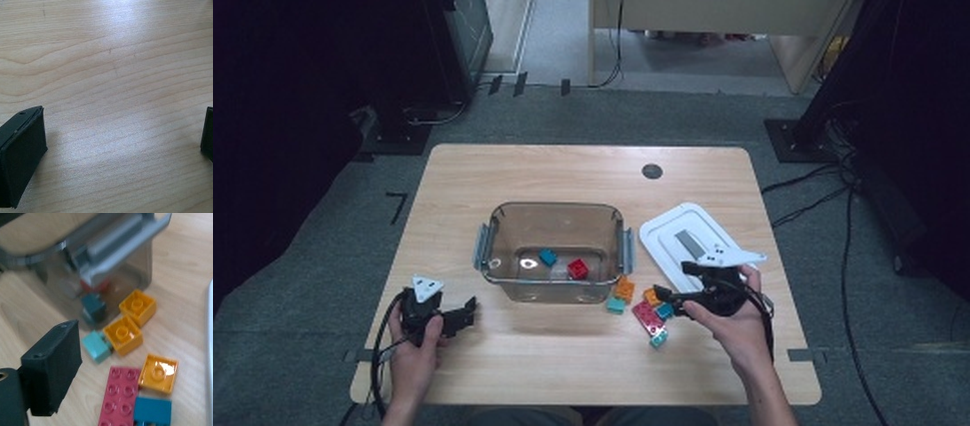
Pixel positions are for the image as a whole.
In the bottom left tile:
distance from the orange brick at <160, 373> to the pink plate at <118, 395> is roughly 4.5cm
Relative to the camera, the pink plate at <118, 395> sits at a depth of 18.0cm.
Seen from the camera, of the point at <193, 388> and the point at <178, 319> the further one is the point at <178, 319>.
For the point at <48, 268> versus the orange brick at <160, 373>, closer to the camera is the point at <48, 268>.
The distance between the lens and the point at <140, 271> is 22.6cm.
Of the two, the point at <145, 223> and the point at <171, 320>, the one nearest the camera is the point at <145, 223>.
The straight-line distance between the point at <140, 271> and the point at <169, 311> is 6.0cm.
